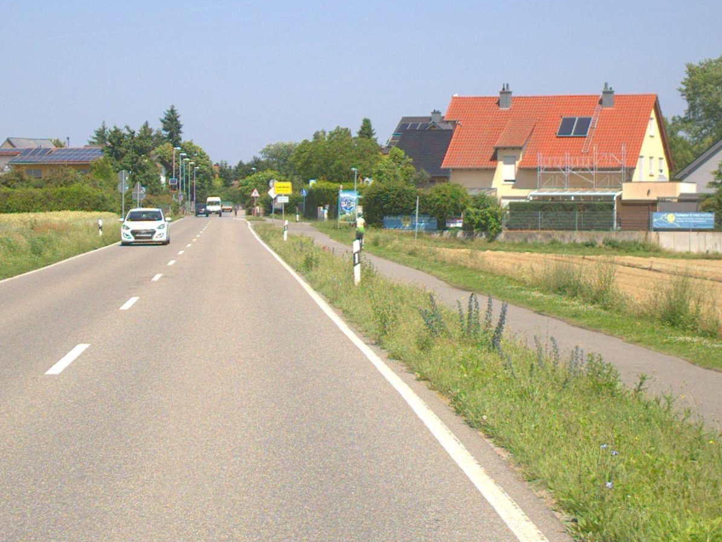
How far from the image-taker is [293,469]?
1223 cm

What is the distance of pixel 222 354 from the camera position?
21.2 m

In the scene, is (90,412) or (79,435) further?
(90,412)

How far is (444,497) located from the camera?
11190 mm

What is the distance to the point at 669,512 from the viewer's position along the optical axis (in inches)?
401

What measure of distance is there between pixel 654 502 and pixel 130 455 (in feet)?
11.5

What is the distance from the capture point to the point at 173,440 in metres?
13.4

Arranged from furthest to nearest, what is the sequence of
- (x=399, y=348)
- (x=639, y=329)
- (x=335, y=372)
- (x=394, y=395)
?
(x=639, y=329)
(x=399, y=348)
(x=335, y=372)
(x=394, y=395)

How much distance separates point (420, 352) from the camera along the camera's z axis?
21.1 meters

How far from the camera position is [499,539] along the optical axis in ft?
32.4

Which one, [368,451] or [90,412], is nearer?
[368,451]

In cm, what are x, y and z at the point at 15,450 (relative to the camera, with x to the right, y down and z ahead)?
(-213, 110, 1274)

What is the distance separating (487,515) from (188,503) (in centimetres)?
156

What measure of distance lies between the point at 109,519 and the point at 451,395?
729 centimetres

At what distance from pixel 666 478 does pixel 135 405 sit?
5268mm

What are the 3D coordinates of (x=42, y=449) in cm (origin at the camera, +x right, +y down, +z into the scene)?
(-197, 110, 1278)

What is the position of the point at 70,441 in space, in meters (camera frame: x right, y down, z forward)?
(-1.86, 1.09, 13.24)

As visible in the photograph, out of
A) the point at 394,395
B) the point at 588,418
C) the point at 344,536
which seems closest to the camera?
the point at 344,536

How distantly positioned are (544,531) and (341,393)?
7.35 meters

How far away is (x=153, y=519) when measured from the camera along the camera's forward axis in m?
10.1

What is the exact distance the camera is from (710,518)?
10.1 m

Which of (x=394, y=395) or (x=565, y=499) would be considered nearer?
(x=565, y=499)

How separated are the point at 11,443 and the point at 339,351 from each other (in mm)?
9490
